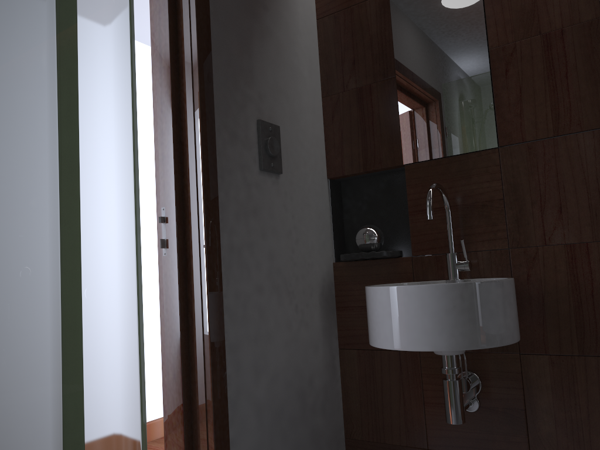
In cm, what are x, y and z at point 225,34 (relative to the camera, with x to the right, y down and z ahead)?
(-23, -58, 157)

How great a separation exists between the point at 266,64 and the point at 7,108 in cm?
155

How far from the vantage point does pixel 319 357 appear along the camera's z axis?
1.80 meters

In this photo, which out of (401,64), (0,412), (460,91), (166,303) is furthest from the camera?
(401,64)

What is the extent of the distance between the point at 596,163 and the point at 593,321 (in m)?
0.45

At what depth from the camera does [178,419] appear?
54.4 inches

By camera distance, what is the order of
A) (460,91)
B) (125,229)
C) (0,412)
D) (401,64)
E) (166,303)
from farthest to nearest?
1. (401,64)
2. (460,91)
3. (166,303)
4. (125,229)
5. (0,412)

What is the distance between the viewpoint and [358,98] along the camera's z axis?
1.92 metres

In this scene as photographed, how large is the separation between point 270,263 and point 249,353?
286mm

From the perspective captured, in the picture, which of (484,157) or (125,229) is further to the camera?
(484,157)

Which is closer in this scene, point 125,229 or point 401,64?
point 125,229

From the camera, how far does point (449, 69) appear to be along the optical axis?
1.72m

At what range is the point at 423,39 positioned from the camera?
1780 mm

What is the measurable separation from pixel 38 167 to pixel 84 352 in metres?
0.10

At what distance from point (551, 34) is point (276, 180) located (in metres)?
0.94

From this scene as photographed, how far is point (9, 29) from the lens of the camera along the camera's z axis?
0.25 m

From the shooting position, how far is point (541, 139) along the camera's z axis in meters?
1.56

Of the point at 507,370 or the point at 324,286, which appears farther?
the point at 324,286

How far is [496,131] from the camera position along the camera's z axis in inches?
64.3

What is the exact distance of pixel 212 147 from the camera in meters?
1.46

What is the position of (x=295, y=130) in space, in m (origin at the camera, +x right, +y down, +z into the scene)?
(-0.02, -0.33, 1.83)

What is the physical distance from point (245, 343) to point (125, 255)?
124cm

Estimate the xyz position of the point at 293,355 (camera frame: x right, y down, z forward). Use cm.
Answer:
(-2, 42, 168)
